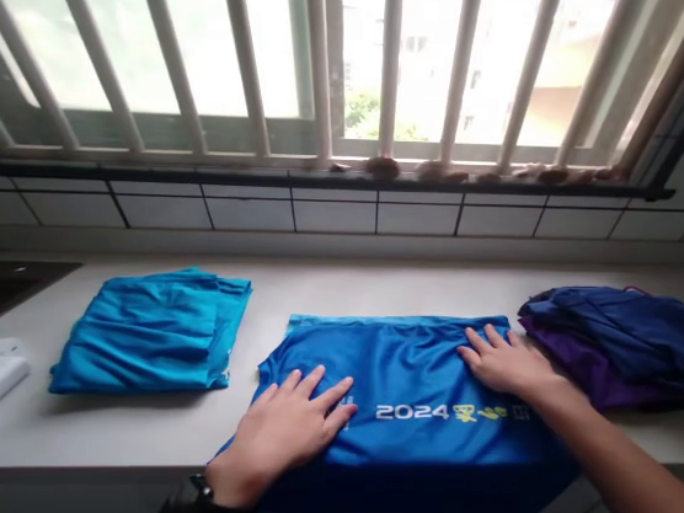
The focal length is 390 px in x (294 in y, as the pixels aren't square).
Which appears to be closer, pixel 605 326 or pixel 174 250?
pixel 605 326

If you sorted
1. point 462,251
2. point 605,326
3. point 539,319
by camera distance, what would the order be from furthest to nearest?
point 462,251 → point 539,319 → point 605,326

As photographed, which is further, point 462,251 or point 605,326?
point 462,251

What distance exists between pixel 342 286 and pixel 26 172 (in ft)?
1.836

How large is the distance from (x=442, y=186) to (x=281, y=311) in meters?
0.390

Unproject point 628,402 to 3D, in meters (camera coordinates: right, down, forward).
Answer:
(0.309, 0.204, 0.355)

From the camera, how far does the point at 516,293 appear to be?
673 millimetres

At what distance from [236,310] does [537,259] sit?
0.594 meters

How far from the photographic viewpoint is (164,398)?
1.316 feet

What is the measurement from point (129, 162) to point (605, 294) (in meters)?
0.760

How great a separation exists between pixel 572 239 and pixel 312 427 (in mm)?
675

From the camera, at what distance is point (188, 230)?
2.530 feet

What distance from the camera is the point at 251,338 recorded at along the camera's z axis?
0.558 meters

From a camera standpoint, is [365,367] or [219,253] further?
[219,253]

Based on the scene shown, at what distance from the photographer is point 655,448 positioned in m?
0.311

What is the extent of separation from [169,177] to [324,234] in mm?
272

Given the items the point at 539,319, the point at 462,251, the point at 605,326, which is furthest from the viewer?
the point at 462,251

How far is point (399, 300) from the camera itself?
0.679 m

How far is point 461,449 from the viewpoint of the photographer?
1.025ft

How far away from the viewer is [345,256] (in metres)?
0.793

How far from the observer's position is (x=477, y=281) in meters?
0.716

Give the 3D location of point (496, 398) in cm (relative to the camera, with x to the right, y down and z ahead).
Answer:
(16.8, 20.2, 37.5)

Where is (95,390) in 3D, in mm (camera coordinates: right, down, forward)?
(-252, 182, 396)
